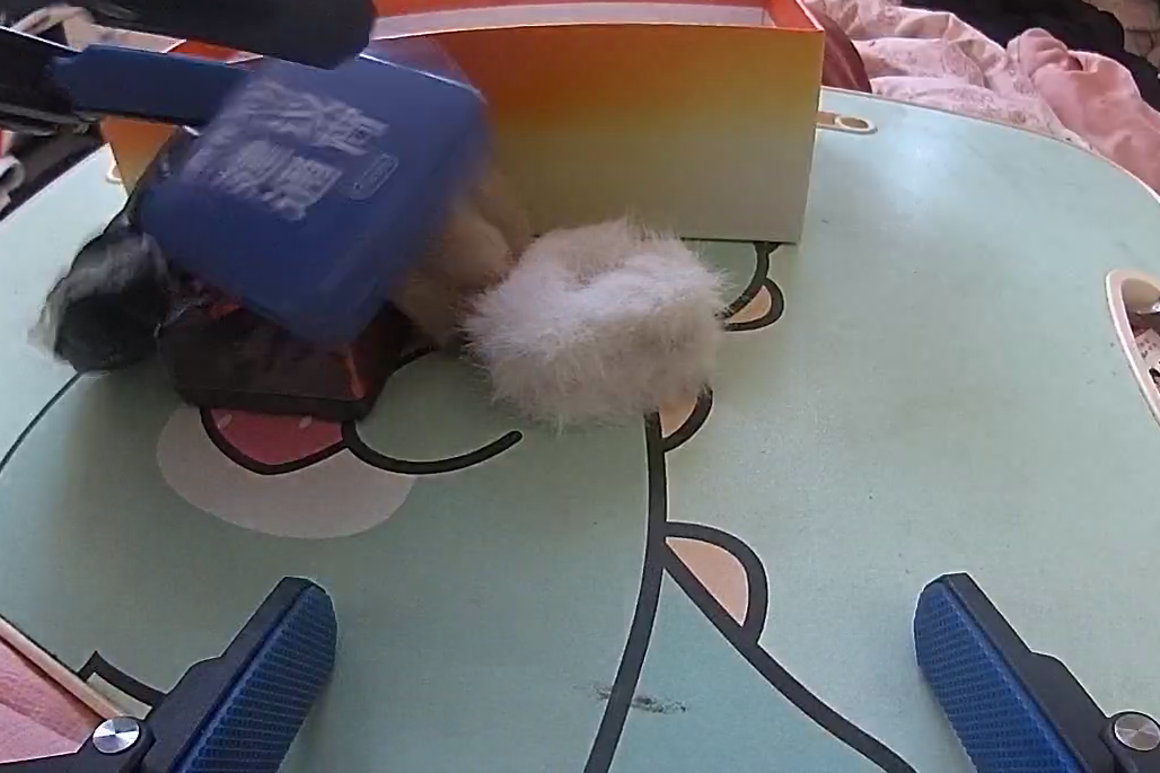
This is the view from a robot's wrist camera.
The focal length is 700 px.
Question: Suppose the robot picks up the blue packet at column 314, row 191, then the white fluffy ball. Which way does its hand move between the picks, left or right? Return JSON.
Answer: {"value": "right"}

Question: Someone named the side of the white fluffy ball that the blue packet at column 314, row 191 is on and got it wrong. Which side did they name, right or left? Return JSON.
Answer: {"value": "right"}

Question: To crop the blue packet at column 314, row 191 out of the photo while keeping the white fluffy ball, which edge should you trim from: top or bottom? Return JSON.
Answer: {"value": "top"}

Question: If the photo is revealed on screen with a downward wipe, which of the blue packet at column 314, row 191 or the white fluffy ball shows up first? Return JSON.
Answer: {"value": "the blue packet"}

